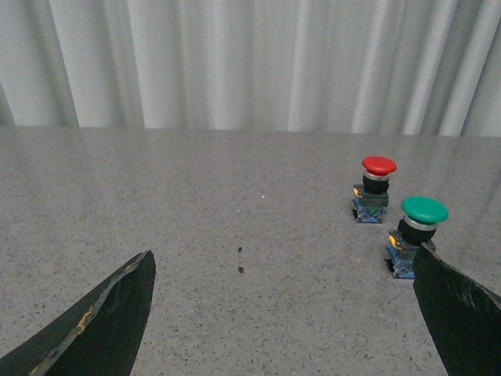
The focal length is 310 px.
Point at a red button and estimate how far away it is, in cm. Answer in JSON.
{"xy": [380, 166], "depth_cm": 35.4}
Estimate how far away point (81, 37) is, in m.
0.622
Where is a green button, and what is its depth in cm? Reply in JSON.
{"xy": [423, 209], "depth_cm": 27.3}
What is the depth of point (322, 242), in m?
0.352
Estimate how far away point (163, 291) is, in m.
0.285
